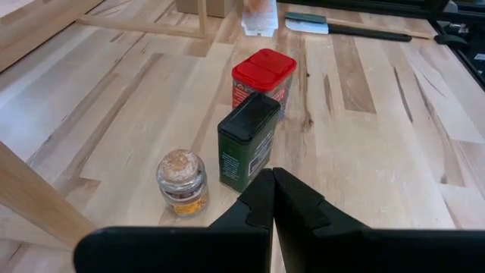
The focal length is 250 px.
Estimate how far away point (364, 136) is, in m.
0.309
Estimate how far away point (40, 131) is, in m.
0.285
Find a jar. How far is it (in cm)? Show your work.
Pixel: (180, 171)
Opposite edges: (160, 190), (206, 175)
Size in the image = √((206 − 160)² + (190 − 175)²) = 48 px
Physical size ≈ 3.8 cm
Distance from the camera = focal length × physical size ÷ size in the image = 250 × 3.8 ÷ 48 = 19.8 cm
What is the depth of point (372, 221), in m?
0.235
